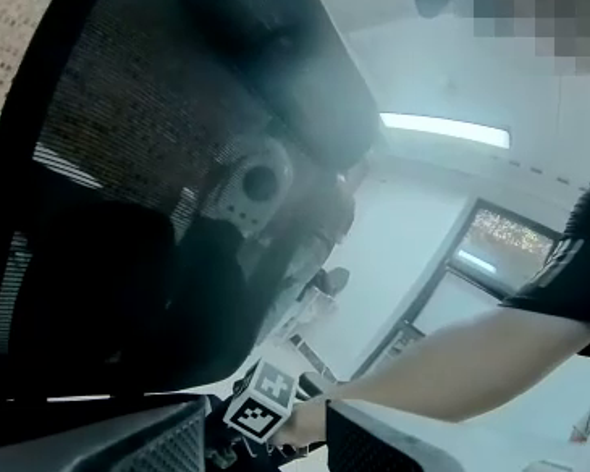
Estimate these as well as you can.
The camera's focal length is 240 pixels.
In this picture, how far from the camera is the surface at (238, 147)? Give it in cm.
31
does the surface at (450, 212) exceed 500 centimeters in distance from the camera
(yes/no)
no
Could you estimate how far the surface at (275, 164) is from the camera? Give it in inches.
14
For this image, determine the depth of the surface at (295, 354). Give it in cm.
244
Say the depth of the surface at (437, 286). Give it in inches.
97
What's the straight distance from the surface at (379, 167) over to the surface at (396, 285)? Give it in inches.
63
